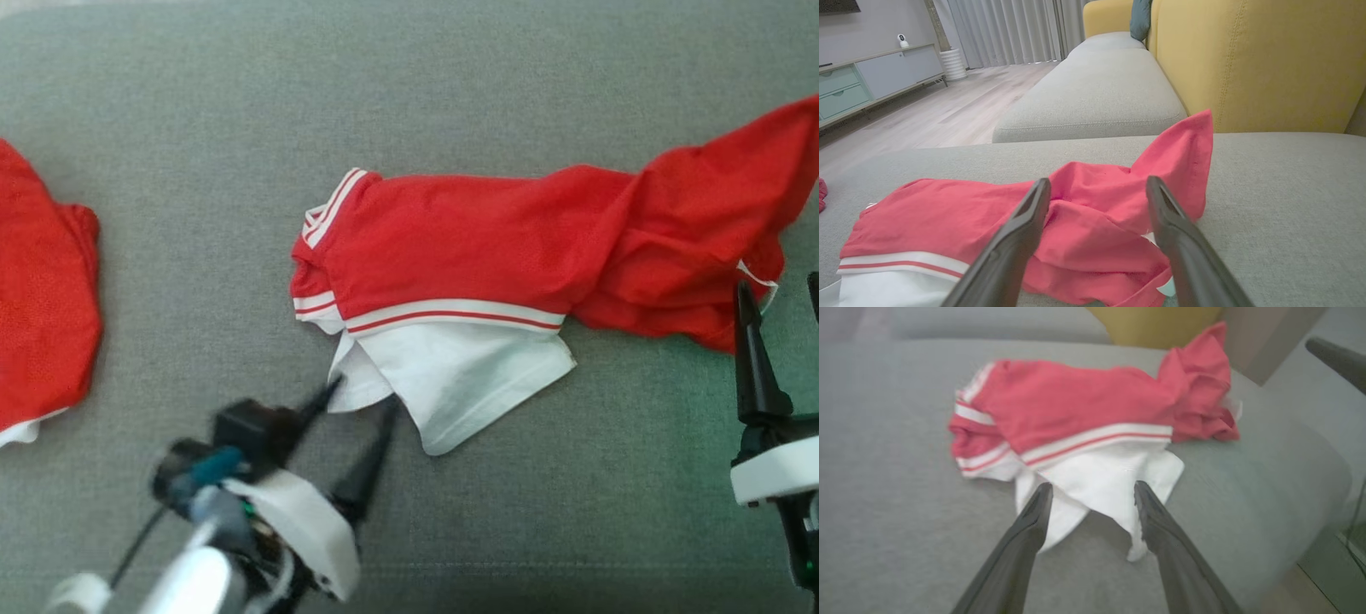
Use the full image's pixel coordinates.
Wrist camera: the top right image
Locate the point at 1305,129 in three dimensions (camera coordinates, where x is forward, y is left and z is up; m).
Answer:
(0.493, -0.456, 0.052)

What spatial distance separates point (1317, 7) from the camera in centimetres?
39.0

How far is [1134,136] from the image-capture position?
608mm

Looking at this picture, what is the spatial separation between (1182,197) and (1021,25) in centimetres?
400.3

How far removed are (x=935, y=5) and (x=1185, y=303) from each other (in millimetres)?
4219

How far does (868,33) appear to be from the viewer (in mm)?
2334

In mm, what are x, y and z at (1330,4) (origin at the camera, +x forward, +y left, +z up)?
(385, -406, 255)

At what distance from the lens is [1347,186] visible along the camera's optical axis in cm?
26.3

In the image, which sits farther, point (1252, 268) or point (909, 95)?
point (909, 95)

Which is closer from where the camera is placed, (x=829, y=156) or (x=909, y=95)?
(x=829, y=156)

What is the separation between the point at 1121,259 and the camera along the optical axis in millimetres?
179

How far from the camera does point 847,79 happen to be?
1841 mm

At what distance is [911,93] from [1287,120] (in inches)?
139.48

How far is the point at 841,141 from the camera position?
1732 mm

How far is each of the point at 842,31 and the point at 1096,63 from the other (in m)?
2.60

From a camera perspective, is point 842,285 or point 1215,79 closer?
point 842,285

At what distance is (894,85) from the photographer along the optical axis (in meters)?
2.23
